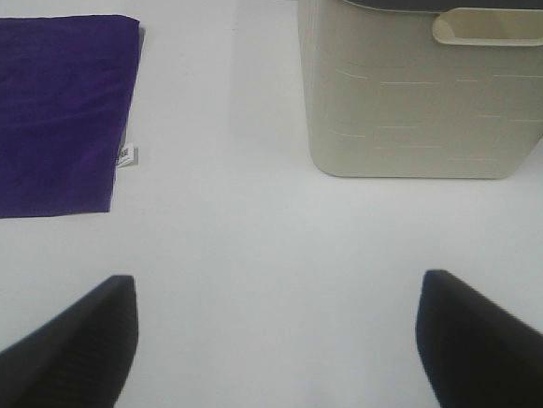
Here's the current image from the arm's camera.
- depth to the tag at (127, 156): 474 millimeters
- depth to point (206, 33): 607 millimeters
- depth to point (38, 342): 86 millimeters
